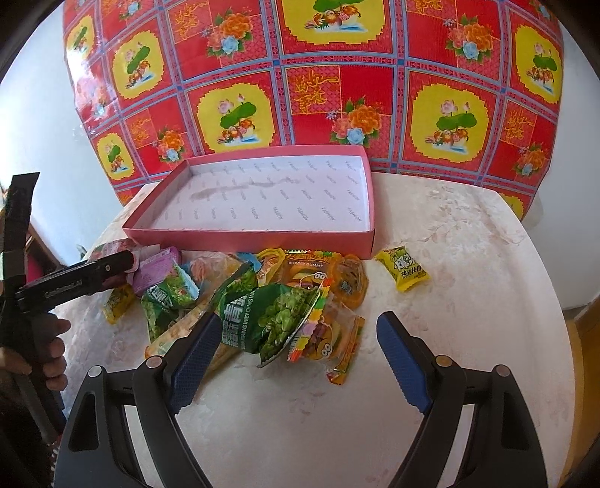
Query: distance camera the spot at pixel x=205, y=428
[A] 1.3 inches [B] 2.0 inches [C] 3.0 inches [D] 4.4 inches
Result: [D] 4.4 inches
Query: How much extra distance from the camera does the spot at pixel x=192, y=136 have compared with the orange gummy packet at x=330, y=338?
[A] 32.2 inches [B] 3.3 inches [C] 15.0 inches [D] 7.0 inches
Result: [D] 7.0 inches
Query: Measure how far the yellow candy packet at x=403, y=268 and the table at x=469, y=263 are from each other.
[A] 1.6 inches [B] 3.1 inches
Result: [B] 3.1 inches
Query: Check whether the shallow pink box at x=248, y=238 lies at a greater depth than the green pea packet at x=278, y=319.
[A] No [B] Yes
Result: [B] Yes
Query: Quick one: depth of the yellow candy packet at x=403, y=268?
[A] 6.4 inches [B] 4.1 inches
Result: [A] 6.4 inches
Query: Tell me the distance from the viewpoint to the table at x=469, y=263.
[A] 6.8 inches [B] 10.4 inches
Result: [A] 6.8 inches
